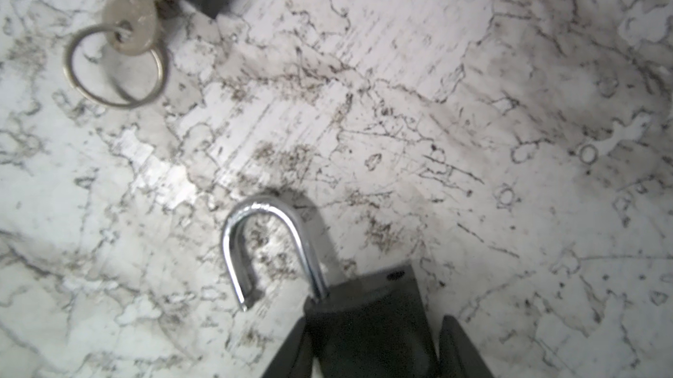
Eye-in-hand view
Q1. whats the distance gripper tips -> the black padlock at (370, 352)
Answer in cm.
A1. 0.8 centimeters.

